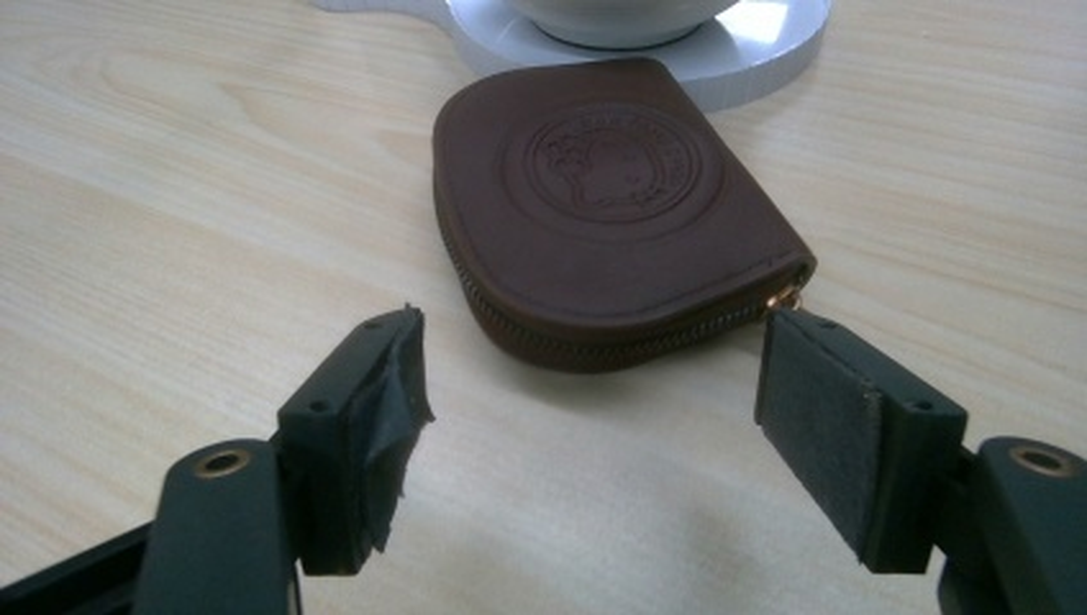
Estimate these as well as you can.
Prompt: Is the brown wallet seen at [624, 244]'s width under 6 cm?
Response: no

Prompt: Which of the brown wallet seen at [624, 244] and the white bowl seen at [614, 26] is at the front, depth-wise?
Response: the brown wallet

